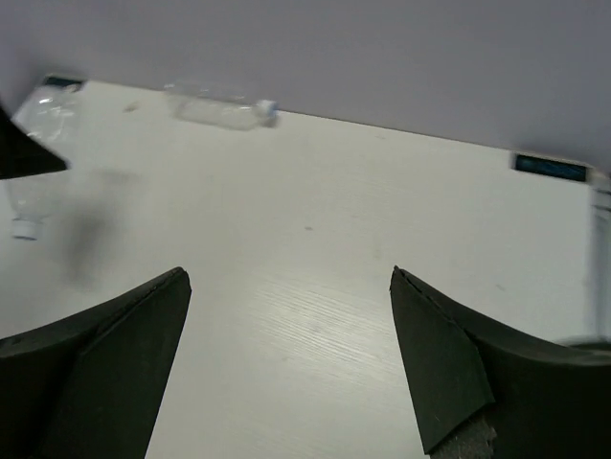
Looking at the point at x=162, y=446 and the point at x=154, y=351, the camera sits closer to the point at x=154, y=351.
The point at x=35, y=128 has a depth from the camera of 779mm.
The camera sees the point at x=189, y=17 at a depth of 580mm.
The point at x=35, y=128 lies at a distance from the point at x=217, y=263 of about 540mm.
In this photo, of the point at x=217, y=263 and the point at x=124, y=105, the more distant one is the point at x=124, y=105.
